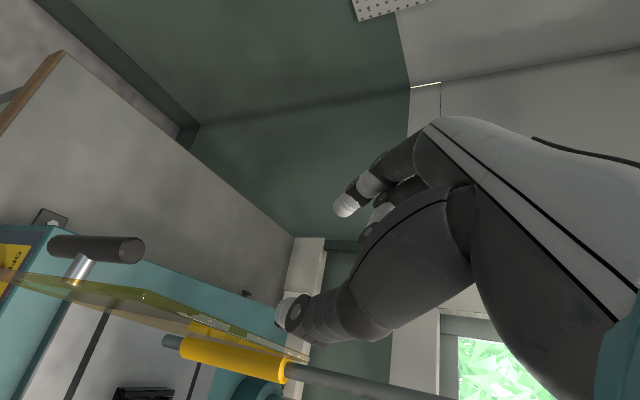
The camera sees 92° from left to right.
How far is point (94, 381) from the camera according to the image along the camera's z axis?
0.316 m

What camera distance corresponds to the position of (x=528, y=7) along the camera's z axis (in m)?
0.812

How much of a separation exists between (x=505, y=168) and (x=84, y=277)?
0.645 ft

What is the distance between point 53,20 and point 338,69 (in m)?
1.037

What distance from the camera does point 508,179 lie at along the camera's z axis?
2.76 inches

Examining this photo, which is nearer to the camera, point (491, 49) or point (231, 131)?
point (491, 49)

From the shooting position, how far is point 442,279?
3.22 inches

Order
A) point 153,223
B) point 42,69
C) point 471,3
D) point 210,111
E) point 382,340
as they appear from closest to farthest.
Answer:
point 42,69, point 153,223, point 382,340, point 471,3, point 210,111

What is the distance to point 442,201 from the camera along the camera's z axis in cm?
8.2

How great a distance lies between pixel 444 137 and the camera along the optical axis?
0.107 m

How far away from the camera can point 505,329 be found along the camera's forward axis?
0.209ft

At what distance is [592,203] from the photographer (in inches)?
2.16

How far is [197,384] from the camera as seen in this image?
43.4 centimetres

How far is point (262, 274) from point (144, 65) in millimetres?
1027

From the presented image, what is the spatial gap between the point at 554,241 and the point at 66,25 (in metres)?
1.581

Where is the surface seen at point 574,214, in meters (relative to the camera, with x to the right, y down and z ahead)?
(0.046, 0.003, 0.056)

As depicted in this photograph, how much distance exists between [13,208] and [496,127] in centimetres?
48.6

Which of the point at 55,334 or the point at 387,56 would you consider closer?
the point at 55,334

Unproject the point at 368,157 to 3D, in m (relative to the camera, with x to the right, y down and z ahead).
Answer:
(0.161, -0.141, 1.033)

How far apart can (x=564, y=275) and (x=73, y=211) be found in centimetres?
51.5

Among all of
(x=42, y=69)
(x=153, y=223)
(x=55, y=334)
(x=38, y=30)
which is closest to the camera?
(x=55, y=334)

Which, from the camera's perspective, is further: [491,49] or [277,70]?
[277,70]

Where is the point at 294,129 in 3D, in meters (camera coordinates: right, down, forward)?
(-0.102, -0.283, 1.247)
